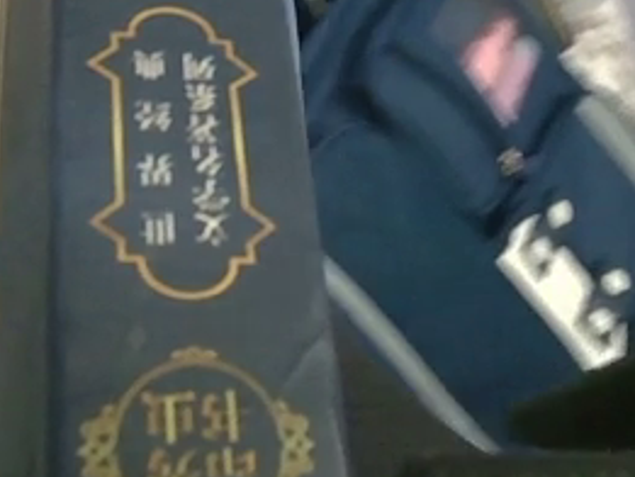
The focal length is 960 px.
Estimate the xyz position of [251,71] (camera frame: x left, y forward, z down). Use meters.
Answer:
(0.006, 0.079, -0.014)

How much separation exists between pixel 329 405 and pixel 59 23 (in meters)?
0.04

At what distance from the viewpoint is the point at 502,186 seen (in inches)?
21.28

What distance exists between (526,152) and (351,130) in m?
0.14

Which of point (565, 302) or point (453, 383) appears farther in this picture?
point (565, 302)

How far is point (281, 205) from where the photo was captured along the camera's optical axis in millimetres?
74

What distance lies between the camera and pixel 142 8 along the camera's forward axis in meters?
0.08

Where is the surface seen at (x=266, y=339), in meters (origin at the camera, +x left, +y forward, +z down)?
(0.004, 0.067, 0.007)

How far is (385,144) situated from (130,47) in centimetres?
41.1

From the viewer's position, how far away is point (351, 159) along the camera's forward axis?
0.47 m

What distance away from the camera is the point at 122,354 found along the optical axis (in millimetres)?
63

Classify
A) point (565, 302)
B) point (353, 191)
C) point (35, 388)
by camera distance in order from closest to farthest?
point (35, 388) < point (353, 191) < point (565, 302)

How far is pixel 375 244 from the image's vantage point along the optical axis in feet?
1.50

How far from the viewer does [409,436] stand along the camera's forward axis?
0.09 m

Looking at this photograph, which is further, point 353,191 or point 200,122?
point 353,191

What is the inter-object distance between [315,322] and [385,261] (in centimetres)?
39.1

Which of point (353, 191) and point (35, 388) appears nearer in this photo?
point (35, 388)

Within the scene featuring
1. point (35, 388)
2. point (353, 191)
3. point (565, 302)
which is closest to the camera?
point (35, 388)

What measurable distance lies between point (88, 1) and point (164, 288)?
2.7cm

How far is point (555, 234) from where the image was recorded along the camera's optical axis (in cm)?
57.4

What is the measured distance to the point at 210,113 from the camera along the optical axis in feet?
0.25

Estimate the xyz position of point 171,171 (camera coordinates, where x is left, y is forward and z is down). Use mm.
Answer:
(11, 72, -5)
